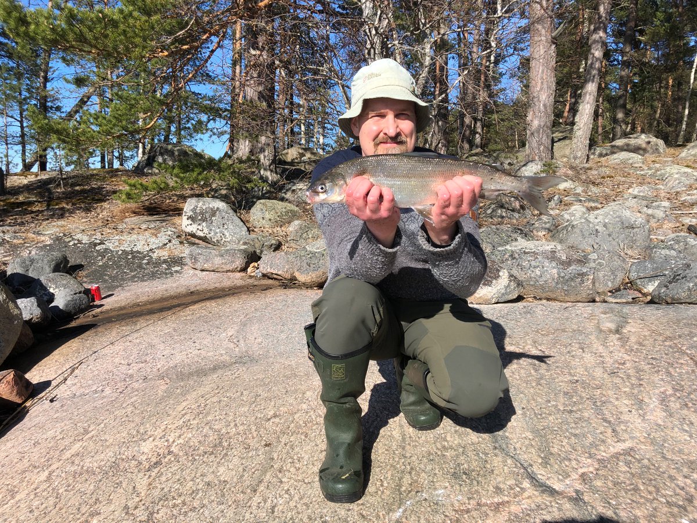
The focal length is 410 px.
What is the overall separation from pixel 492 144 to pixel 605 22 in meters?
11.7

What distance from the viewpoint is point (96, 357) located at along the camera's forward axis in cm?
392

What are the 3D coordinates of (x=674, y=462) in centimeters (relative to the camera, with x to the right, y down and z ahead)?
(158, 97, 197)

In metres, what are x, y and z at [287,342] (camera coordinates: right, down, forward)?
(-0.59, 0.78, 3.94)

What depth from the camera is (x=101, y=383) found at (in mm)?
3428

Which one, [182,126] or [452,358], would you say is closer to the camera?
[452,358]

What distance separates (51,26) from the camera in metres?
6.93

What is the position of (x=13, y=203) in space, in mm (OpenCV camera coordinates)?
(-8409, -1449, 10195)

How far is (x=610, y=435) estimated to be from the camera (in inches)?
85.7

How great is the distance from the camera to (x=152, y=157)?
15047 millimetres

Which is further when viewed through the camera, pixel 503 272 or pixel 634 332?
pixel 503 272

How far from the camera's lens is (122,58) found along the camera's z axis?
25.1 feet

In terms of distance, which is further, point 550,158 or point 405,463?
point 550,158

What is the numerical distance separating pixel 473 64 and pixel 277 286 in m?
5.09

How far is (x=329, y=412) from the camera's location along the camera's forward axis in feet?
6.84

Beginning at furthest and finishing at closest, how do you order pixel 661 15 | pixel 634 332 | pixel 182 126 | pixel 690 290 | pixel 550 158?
pixel 661 15
pixel 550 158
pixel 182 126
pixel 690 290
pixel 634 332

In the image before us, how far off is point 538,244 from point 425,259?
351 centimetres

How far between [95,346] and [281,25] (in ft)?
21.8

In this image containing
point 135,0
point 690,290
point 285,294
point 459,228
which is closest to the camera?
point 459,228

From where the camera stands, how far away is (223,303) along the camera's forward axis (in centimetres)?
516

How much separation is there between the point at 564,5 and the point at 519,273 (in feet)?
23.9

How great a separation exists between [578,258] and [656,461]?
318 cm

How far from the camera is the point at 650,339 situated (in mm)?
3061
